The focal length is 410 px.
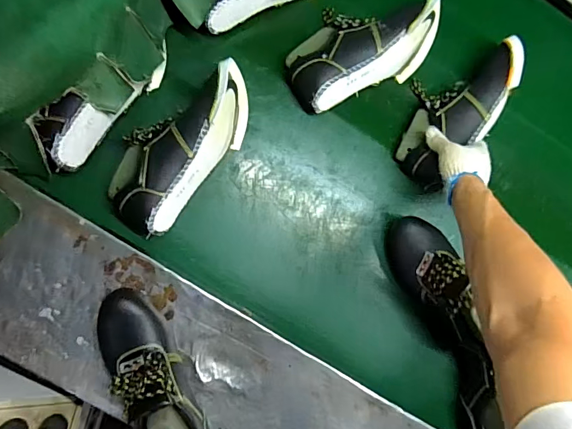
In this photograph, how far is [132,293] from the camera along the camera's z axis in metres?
0.59

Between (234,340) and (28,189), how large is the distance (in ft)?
1.24

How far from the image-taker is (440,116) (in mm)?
694

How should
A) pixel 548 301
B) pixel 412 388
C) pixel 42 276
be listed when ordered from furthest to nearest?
1. pixel 412 388
2. pixel 42 276
3. pixel 548 301

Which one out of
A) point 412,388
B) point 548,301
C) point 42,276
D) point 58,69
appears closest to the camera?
point 548,301

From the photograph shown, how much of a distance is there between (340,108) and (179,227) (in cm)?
34.7

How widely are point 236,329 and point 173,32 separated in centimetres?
49.5

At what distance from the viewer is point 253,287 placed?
69.5cm

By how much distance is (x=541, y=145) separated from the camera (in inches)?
29.65

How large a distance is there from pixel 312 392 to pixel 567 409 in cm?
45.0

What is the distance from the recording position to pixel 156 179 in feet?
2.01

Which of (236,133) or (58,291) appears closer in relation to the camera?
(58,291)

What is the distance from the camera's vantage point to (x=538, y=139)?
2.466 ft

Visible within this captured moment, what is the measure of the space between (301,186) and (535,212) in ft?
1.44

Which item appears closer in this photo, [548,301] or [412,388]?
[548,301]

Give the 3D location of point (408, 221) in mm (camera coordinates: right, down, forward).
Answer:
(207, 11, 693)

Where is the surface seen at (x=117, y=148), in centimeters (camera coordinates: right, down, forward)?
(-26.9, -10.6, 65.9)

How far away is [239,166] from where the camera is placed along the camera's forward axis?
700 mm

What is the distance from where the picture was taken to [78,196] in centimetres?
64.0

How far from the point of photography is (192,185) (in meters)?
0.65

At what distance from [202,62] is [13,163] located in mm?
335

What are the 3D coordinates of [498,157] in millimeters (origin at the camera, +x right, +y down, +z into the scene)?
(395, -106, 757)

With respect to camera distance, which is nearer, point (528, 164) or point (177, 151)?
point (177, 151)
